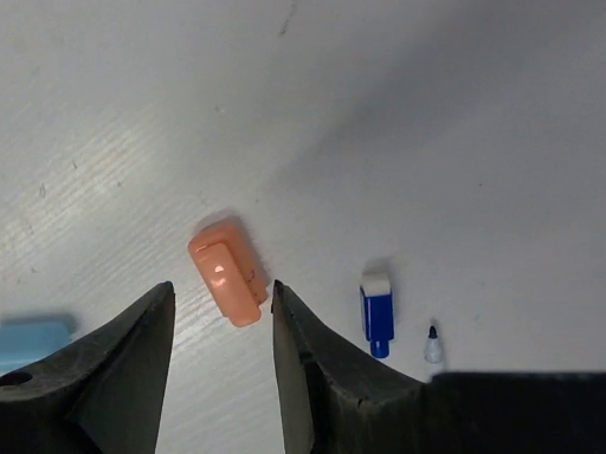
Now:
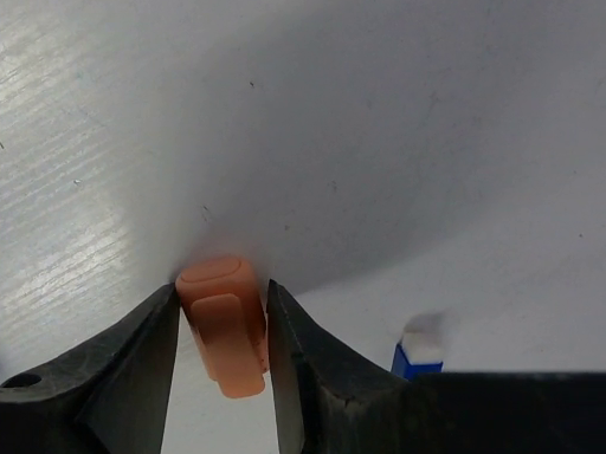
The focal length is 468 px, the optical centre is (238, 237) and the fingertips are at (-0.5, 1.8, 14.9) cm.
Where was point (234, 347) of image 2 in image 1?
[234, 286]
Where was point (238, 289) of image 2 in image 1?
[232, 243]
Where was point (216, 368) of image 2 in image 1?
[222, 304]
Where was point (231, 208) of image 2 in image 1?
[217, 191]
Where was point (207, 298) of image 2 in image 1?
[211, 254]
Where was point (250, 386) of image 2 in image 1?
[249, 314]
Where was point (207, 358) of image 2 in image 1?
[216, 297]
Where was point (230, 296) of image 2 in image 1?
[227, 250]
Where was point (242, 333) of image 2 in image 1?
[237, 274]
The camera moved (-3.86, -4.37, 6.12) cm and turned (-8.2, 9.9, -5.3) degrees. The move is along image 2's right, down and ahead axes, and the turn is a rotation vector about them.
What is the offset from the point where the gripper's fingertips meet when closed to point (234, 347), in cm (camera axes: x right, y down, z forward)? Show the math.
In image 1: (234, 286)
Lens distortion: small
Corrected for the turn = (234, 286) rotated by (8.2, -9.9, 5.3) degrees = (151, 215)
Shift in y = 215 - 347 = -132 px
Pixels from centre = 215 - 237 = -22 px
Depth = (focal length × move down - pixels from centre × move ahead) / shift = (468 × (-4.37) - (-22) × 6.12) / (-132) = (-2045.16 - (-134.64)) / (-132) = -1910.52 / (-132) = 14.5 cm
Right of the camera = (x - centre x) × depth / focal length = (234 - 238) × 14.5 / 468 = -0.1 cm
Down from the camera = (y - centre y) × depth / focal length = (347 - 237) × 14.5 / 468 = 3.4 cm
Offset = (right, down, depth) - fingertips = (-0.1, 3.4, 14.5) - (-0.5, 1.8, 14.9) = (0.4, 1.6, -0.4) cm
If I closed now, would that point be between the fingertips? yes
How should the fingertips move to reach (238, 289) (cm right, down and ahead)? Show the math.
In image 1: (232, 243)
Lens distortion: small
Corrected for the turn = (232, 243) rotated by (8.2, -9.9, 5.3) degrees = (152, 171)
Shift in y = 171 - 289 = -118 px
Pixels from centre = 171 - 237 = -66 px
Depth = (focal length × move down - pixels from centre × move ahead) / shift = (468 × (-4.37) - (-66) × 6.12) / (-118) = (-2045.16 - (-403.92)) / (-118) = -1641.24 / (-118) = 13.9 cm
Right of the camera = (x - centre x) × depth / focal length = (238 - 238) × 13.9 / 468 = 0.0 cm
Down from the camera = (y - centre y) × depth / focal length = (289 - 237) × 13.9 / 468 = 1.5 cm
Offset = (right, down, depth) - fingertips = (0.0, 1.5, 13.9) - (-0.5, 1.8, 14.9) = (0.5, -0.3, -1.0) cm
If I closed now, would that point be between the fingertips? yes
